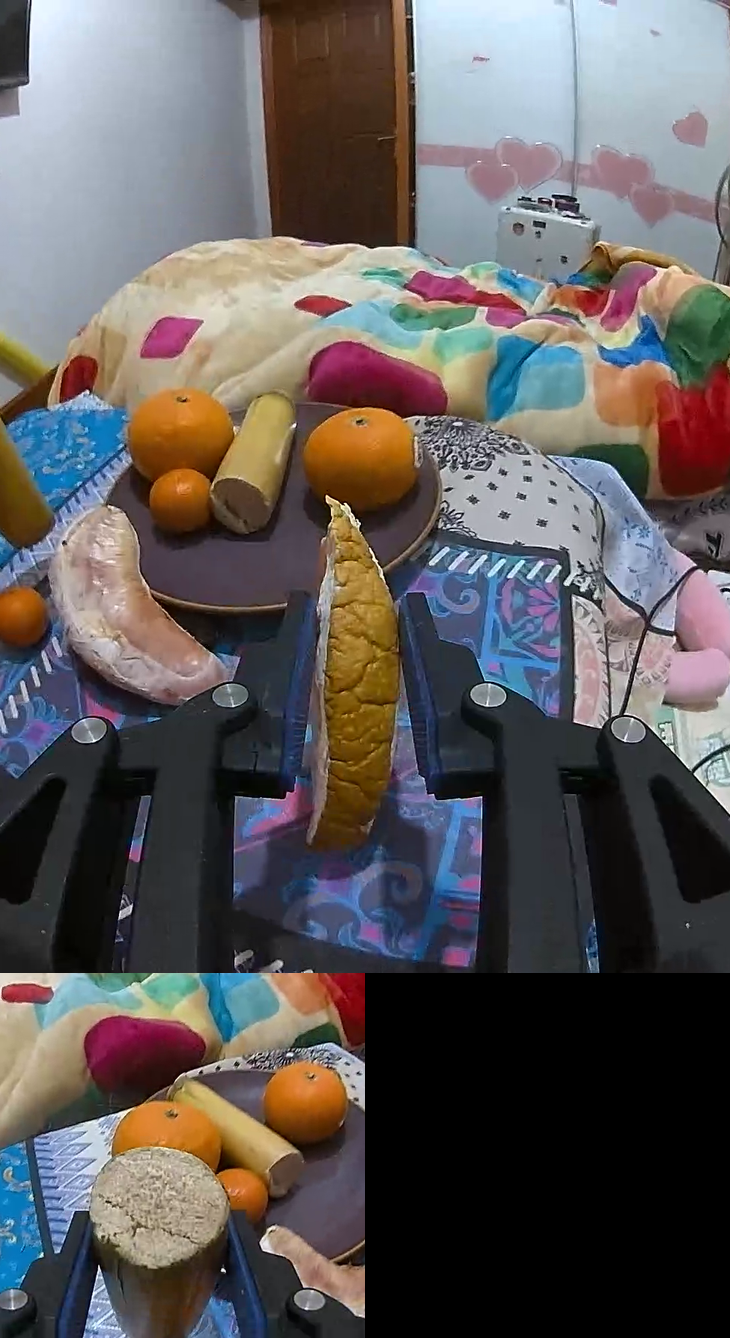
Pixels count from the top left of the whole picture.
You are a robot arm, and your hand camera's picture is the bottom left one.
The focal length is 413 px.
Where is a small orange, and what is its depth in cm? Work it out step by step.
Position in the image: (243, 1194)
Edge pixels: (235, 1167), (260, 1220)
Apparent size = √((260 − 235)² + (1220 − 1167)²) = 59 px
Actual size ≈ 3.4 cm
Distance = focal length × actual size / apparent size = 413 × 3.4 / 59 = 23.8 cm
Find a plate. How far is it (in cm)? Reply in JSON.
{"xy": [355, 1195], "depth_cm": 24.6}
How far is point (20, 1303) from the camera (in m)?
0.071
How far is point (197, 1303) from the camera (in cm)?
11.4
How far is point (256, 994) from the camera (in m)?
0.596
